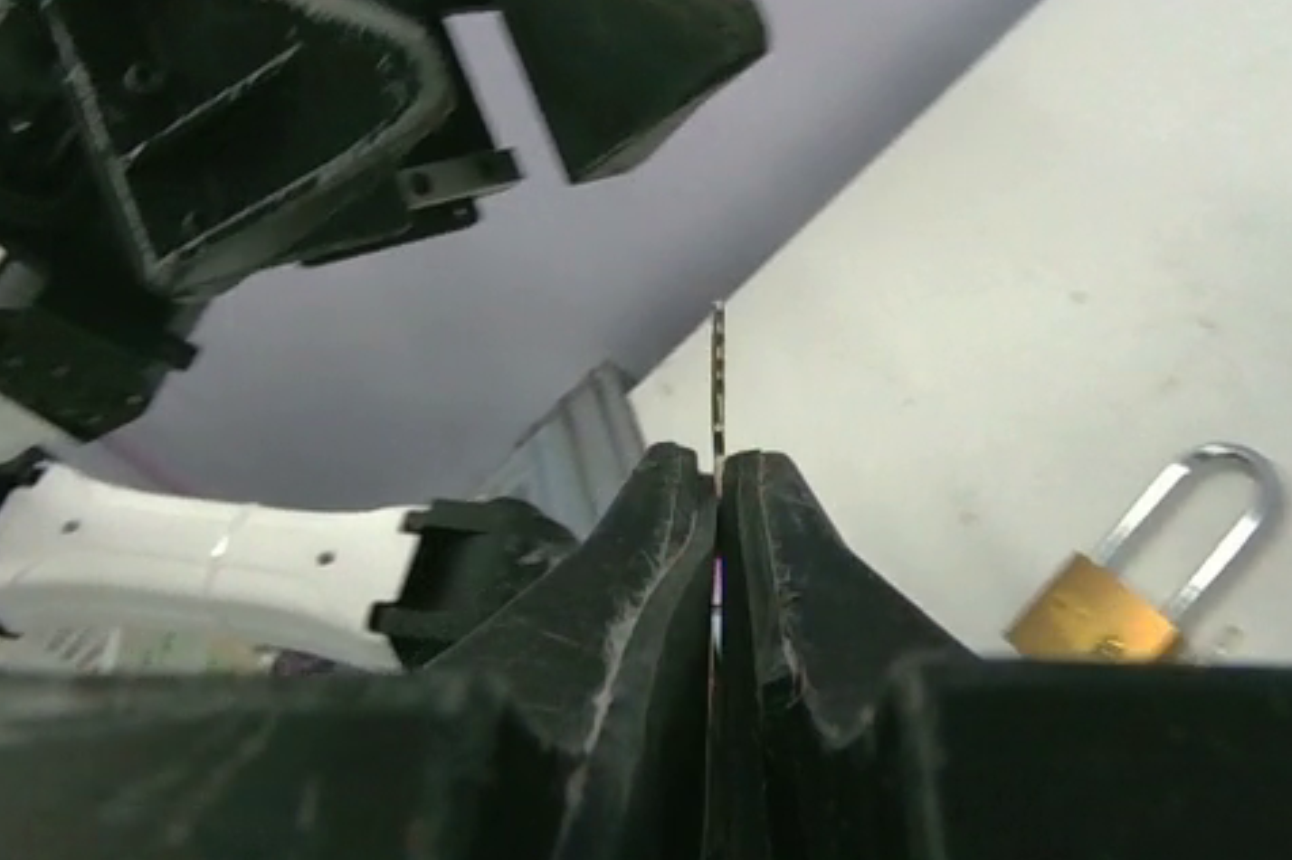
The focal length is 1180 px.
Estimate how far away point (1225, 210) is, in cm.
53.0
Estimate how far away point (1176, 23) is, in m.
0.63
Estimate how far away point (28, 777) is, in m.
0.03
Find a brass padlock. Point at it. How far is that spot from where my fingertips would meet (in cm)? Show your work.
Where the fingertips would meet: pixel (716, 471), depth ≈ 14.9 cm
Brass padlock: pixel (1089, 619), depth ≈ 43.8 cm
Ahead = object depth - fingertip depth = 43.8 - 14.9 = 28.9 cm
Right of the fingertips ≈ 13.3 cm
Down from the fingertips ≈ 9.1 cm
Straight-line distance = √(ahead² + right² + down²) = √(28.9² + 13.3² + 9.1²) = 33.1 cm
